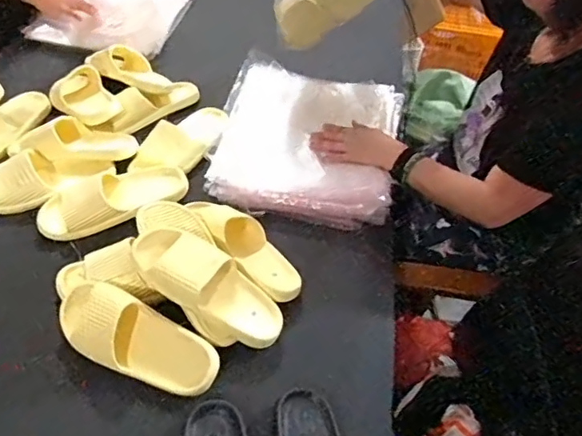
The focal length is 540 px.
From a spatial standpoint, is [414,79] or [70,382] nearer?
[70,382]

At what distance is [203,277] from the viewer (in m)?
0.795

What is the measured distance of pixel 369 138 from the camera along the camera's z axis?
1.150m

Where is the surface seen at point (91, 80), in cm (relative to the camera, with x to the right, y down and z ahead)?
(-42.7, -29.4, 115.0)

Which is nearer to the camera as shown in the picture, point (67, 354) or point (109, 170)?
point (67, 354)

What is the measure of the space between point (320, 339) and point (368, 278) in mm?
147

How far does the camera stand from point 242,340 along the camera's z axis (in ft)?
2.613

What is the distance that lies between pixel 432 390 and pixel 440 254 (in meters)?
0.315

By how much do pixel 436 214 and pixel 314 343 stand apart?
0.436m

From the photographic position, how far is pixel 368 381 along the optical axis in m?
0.981

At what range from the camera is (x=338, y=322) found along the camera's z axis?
100.5 centimetres

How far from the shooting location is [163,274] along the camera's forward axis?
0.782 m

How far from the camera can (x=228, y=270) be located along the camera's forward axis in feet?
2.710

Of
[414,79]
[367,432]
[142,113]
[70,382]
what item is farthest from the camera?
[414,79]

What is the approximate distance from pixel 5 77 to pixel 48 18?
0.233 m

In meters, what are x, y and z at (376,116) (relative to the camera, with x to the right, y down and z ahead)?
(0.192, -0.229, 1.225)

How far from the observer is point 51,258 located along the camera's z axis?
2.921 feet

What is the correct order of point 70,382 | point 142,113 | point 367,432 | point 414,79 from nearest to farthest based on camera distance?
point 70,382
point 367,432
point 142,113
point 414,79

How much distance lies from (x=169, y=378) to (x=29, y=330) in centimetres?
23.9

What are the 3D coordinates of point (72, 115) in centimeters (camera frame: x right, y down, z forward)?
(-44.2, -20.7, 108.6)

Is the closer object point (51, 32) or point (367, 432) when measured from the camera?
point (367, 432)

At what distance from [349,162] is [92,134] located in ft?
1.697

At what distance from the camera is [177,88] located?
47.18 inches
